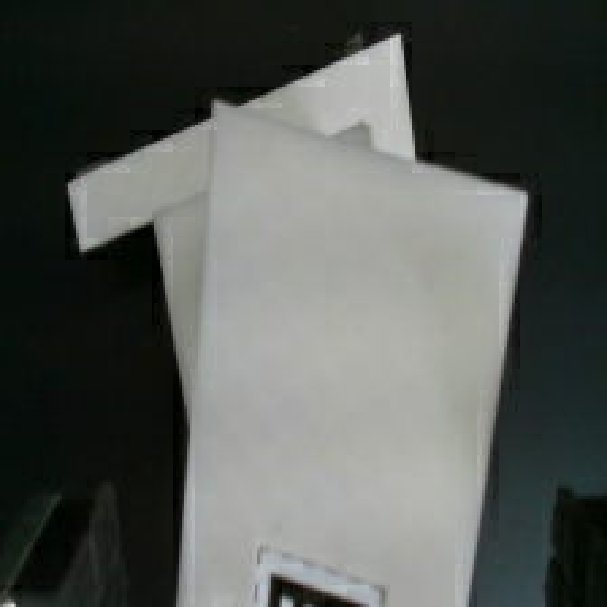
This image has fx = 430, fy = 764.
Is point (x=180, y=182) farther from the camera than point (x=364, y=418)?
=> yep
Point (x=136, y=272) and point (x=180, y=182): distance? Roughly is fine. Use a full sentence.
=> Between point (x=136, y=272) and point (x=180, y=182), the distance is 5 cm.
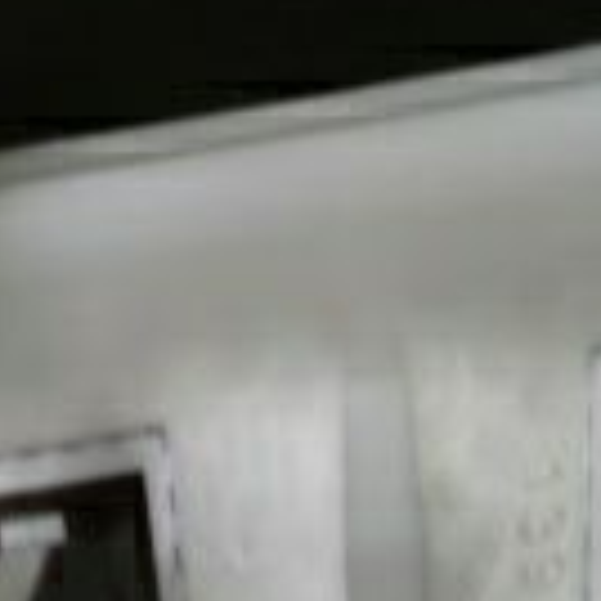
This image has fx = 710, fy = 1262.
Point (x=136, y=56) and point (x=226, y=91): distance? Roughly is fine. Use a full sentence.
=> Between point (x=136, y=56) and point (x=226, y=91), the distance is 1 cm.
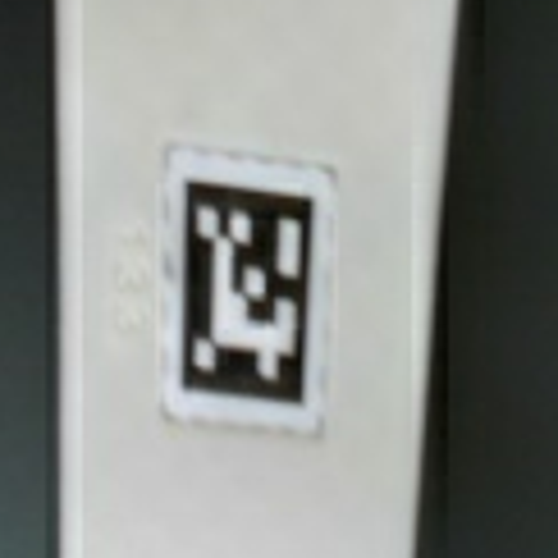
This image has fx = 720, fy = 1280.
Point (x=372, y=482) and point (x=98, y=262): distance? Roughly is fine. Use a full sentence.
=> Between point (x=372, y=482) and point (x=98, y=262), the distance is 5 cm.
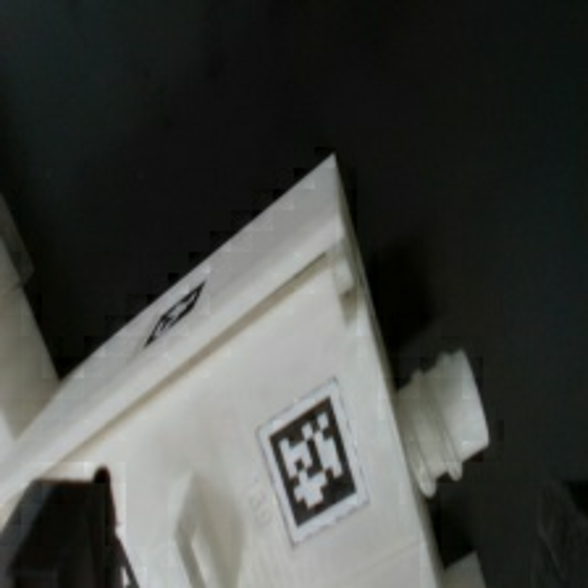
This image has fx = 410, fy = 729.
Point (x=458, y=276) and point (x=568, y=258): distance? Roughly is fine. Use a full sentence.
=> Between point (x=458, y=276) and point (x=568, y=258), the distance is 4 cm.
